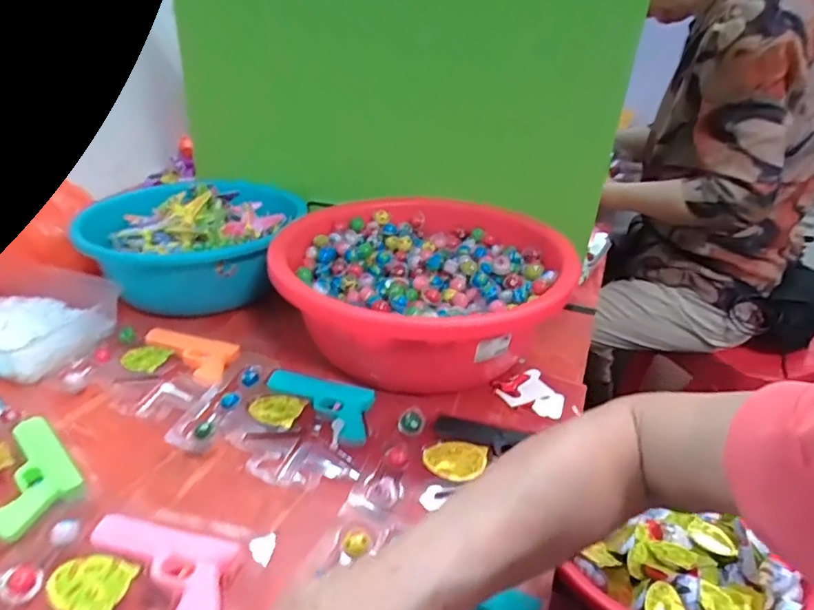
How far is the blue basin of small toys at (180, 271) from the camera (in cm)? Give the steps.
Edge pixels: (71, 222), (306, 213)
Actual size ~ 30.6 cm
Apparent size = sqrt((306 - 71)**2 + (222 - 213)**2) = 235 px
Focal length ~ 550 px
Distance = focal length * actual size / apparent size = 550 * 30.6 / 235 = 71.6 cm
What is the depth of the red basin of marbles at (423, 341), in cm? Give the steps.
Edge pixels: (268, 274), (580, 274)
Actual size ~ 34.1 cm
Apparent size = 580 - 268 = 312 px
Distance = focal length * actual size / apparent size = 550 * 34.1 / 312 = 60.1 cm
